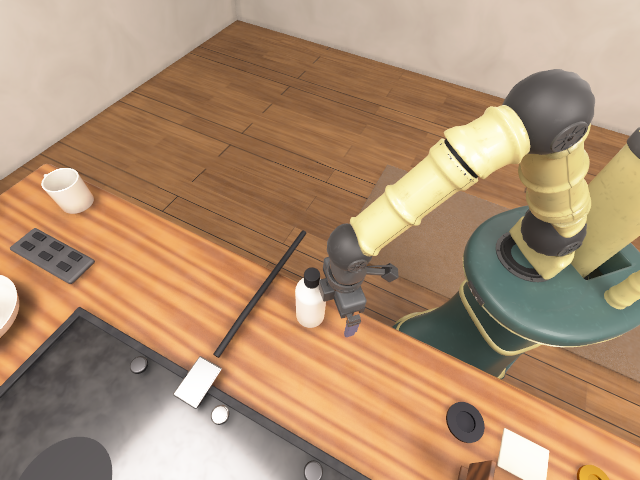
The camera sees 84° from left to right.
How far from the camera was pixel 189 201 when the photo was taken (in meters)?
2.193

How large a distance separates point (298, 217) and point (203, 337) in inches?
54.83

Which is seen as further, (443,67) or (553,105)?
(443,67)

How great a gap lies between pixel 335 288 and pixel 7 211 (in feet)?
3.271

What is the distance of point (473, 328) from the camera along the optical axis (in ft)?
3.945

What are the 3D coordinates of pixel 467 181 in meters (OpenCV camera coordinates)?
(0.186, -0.074, 0.447)

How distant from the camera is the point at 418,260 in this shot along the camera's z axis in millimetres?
1992

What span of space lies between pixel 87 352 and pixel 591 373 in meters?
2.051

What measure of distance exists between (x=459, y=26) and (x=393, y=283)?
2.169m

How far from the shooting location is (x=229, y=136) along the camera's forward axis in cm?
255.8

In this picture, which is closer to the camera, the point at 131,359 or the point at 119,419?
the point at 119,419

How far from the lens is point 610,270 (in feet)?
2.886

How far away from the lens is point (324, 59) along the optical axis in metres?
3.221

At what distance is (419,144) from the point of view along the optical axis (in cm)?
259.2

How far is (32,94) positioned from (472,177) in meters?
2.772

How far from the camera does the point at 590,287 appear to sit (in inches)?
30.96

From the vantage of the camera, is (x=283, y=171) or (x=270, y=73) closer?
(x=283, y=171)

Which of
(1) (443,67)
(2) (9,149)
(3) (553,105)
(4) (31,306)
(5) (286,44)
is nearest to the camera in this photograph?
(3) (553,105)

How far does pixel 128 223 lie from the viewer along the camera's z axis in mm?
994

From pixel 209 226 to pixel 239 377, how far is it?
1.453 metres

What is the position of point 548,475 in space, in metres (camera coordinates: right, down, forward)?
(0.444, 0.457, 0.688)

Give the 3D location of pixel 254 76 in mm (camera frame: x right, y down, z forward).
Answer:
(-558, -1392, 3016)

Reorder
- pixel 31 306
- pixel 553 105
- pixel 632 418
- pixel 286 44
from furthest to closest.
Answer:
pixel 286 44, pixel 632 418, pixel 31 306, pixel 553 105
